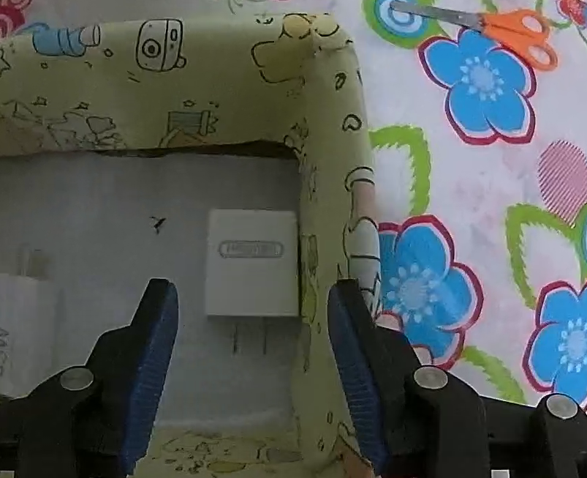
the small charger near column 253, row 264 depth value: 0.186 m
